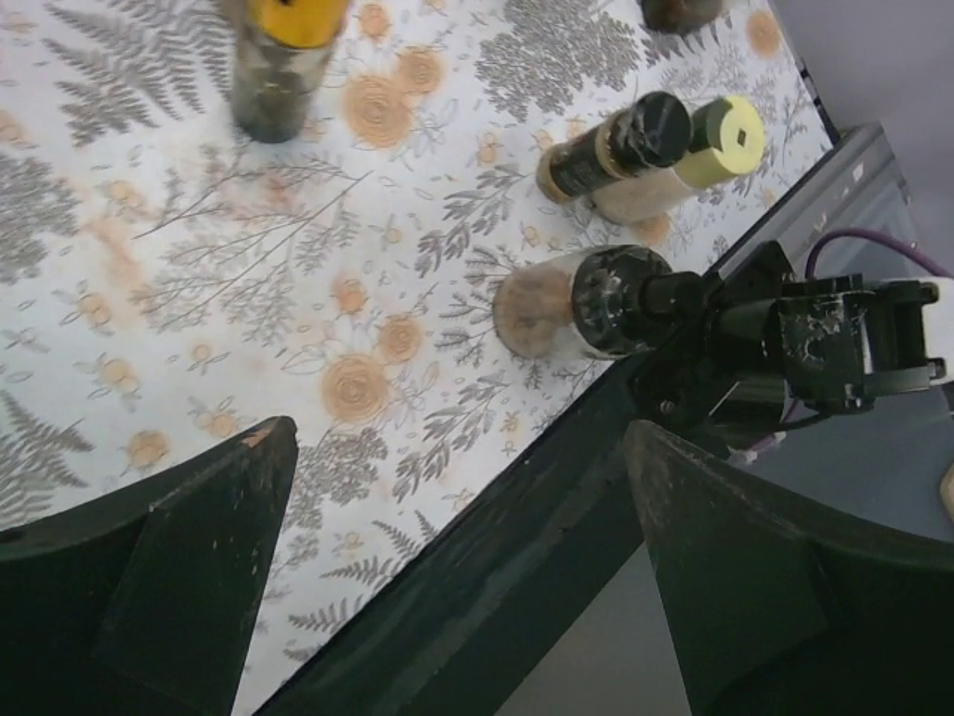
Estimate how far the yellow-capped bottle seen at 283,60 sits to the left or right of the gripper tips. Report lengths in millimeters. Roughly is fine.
Left 76 mm.
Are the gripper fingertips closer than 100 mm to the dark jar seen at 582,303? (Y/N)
N.
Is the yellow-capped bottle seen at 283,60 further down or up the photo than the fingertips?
Up.
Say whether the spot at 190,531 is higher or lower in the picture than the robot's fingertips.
Lower.
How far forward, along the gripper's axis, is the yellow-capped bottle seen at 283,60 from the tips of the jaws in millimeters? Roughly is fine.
170 mm.
